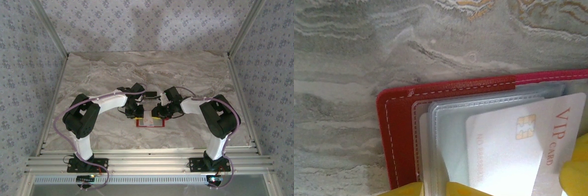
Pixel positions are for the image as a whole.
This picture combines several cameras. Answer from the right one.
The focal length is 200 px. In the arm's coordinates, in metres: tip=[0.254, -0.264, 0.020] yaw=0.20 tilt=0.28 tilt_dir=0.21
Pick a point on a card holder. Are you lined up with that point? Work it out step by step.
Card holder: pixel (401, 134)
Going straight down, the gripper lands at: (434, 191)
Gap right in the image ≈ -0.013 m
Gap up in the image ≈ 0.032 m
Image right, in the arm's axes = (cos(yaw), sin(yaw)) = (cos(0.20), sin(0.20)) = (0.980, 0.199)
Image up, in the arm's axes = (-sin(yaw), cos(yaw)) = (-0.199, 0.980)
Move = gap right × image right + gap up × image up = -0.013 × (0.980, 0.199) + 0.032 × (-0.199, 0.980) = (-0.019, 0.029) m
Goal = tip + move = (0.254, -0.264) + (-0.019, 0.029) = (0.235, -0.235) m
Distance to move = √((-0.019)² + 0.029²) = 0.035 m
Lined up (within 0.02 m)? 0.035 ≥ 0.02, so no
